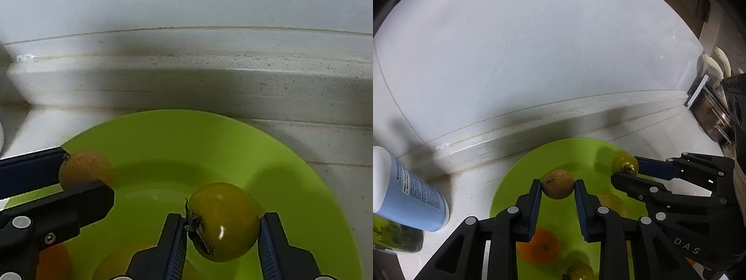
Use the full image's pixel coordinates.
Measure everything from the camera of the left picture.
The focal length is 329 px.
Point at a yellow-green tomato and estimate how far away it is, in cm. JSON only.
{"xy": [224, 222], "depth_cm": 10.8}
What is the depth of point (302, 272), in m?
0.083
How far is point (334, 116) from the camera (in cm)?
19.9
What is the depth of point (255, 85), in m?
0.193
